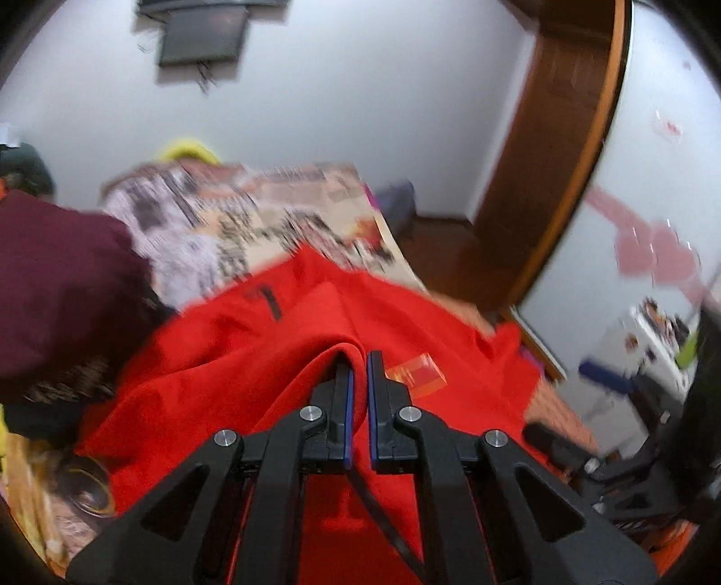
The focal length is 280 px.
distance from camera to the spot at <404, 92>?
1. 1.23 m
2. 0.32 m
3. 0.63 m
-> 1
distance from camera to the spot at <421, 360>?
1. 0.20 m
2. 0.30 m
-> 2
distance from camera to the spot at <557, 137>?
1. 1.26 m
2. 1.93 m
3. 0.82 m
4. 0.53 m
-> 1
